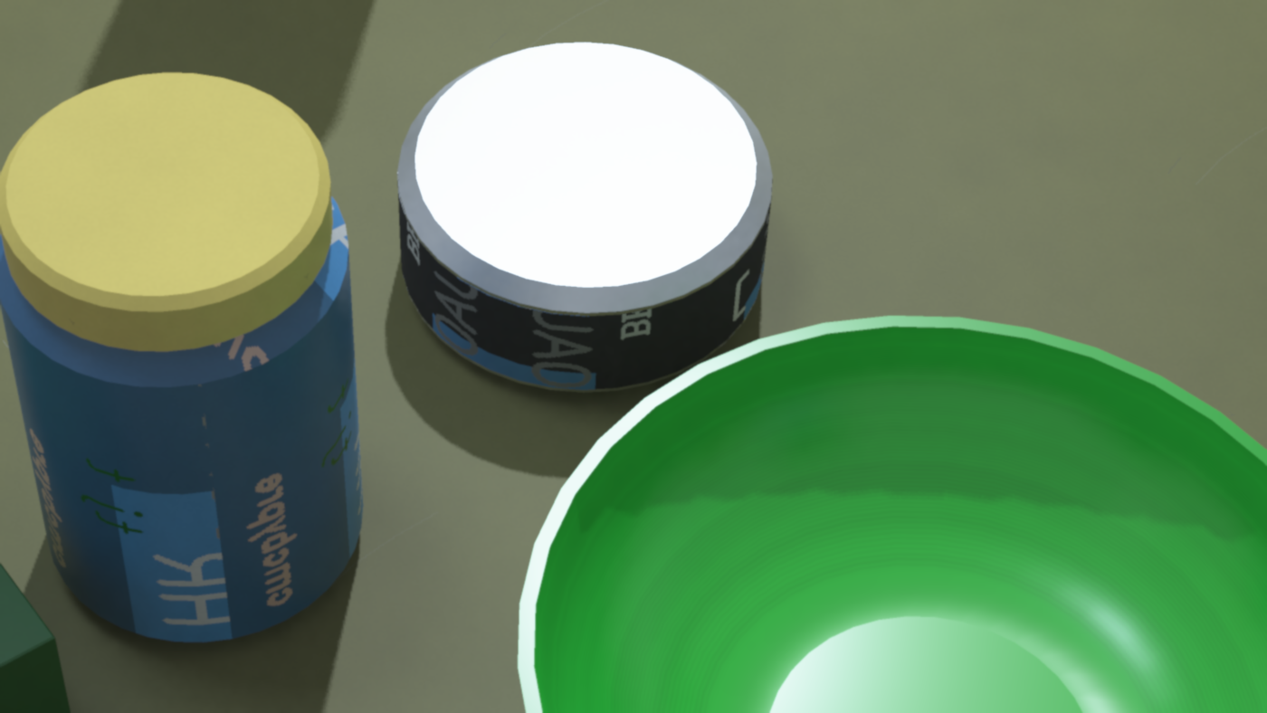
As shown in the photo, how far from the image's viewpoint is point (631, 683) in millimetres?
566

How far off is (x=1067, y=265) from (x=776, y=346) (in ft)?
0.353

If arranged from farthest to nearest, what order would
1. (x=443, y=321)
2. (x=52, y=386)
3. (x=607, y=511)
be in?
1. (x=443, y=321)
2. (x=607, y=511)
3. (x=52, y=386)

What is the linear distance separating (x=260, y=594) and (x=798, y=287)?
0.516 feet

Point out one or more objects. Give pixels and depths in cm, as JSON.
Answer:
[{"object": "can", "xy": [583, 216], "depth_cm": 62.1}]

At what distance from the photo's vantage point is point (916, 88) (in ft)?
2.303

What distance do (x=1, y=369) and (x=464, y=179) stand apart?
0.371 feet

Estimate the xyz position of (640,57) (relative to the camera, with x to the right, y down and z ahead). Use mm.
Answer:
(2, -70, 655)

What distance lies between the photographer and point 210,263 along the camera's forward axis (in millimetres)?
509

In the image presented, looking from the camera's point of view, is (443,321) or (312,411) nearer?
(312,411)

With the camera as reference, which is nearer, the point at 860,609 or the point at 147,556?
the point at 147,556

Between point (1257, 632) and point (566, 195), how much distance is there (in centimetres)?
17.8

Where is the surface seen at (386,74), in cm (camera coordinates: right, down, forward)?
(-6.1, -7.0, 69.8)

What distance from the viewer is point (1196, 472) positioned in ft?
1.921

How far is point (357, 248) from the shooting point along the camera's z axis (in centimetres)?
65.9

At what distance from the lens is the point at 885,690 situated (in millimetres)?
579

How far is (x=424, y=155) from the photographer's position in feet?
2.070

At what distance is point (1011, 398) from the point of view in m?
0.599
